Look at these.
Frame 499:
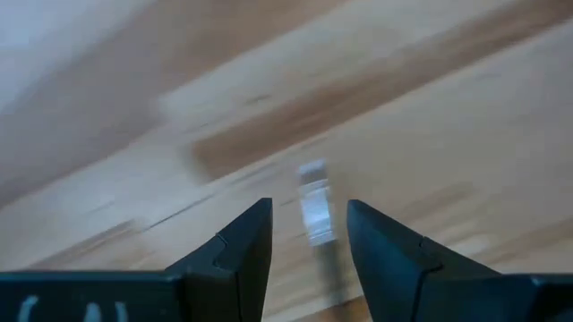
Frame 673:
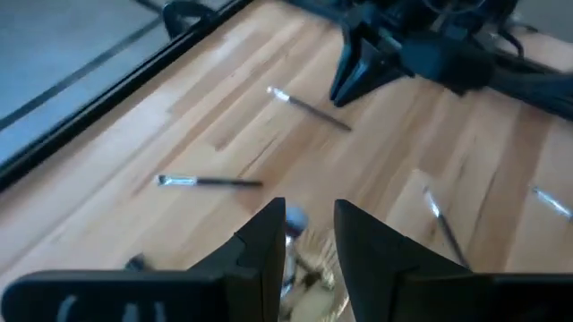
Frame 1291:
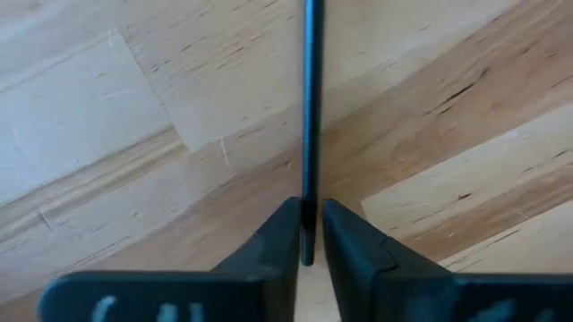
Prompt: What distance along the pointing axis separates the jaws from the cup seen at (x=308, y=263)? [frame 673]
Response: 16.3 centimeters

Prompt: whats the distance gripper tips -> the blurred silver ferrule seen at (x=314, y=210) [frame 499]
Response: 2.7 centimeters

